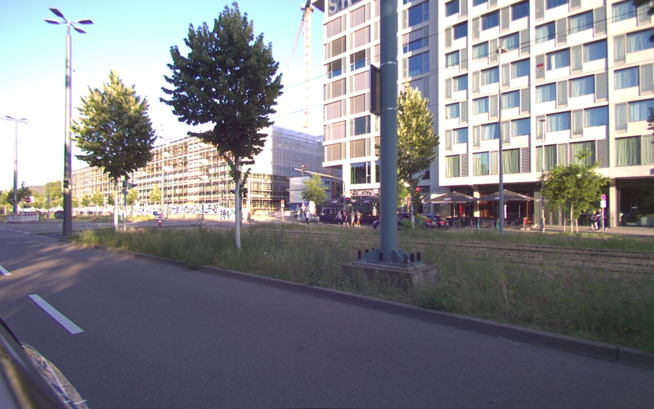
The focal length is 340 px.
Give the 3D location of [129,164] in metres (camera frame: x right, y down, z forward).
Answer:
(-9.39, -1.87, 16.62)

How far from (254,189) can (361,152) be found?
38.1m

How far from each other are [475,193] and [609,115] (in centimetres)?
1302

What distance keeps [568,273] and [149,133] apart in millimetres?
17955

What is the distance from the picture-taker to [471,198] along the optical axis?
35.1m

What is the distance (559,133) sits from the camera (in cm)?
3100

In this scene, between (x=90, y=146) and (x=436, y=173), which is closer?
(x=90, y=146)

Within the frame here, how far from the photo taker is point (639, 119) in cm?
2763

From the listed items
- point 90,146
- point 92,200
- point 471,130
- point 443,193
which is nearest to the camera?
point 90,146

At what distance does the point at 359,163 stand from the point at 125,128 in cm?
3556

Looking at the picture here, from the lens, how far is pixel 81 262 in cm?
983

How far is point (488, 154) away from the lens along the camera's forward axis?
34869 mm

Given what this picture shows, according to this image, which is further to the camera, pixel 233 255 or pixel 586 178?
pixel 586 178

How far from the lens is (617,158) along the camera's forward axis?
2857cm

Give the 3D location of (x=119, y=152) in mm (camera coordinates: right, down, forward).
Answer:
(-9569, -2305, 16021)

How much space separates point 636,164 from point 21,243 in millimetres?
42287

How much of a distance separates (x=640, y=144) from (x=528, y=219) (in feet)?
34.1

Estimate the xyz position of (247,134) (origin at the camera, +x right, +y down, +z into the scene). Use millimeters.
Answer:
(-2026, -1809, 9225)

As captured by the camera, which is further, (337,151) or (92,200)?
(92,200)

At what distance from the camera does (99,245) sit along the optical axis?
13423 millimetres

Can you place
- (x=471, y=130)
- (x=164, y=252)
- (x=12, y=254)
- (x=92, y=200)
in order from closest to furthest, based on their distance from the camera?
(x=164, y=252), (x=12, y=254), (x=471, y=130), (x=92, y=200)

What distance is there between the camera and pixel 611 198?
29.7 metres

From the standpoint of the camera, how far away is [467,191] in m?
38.1
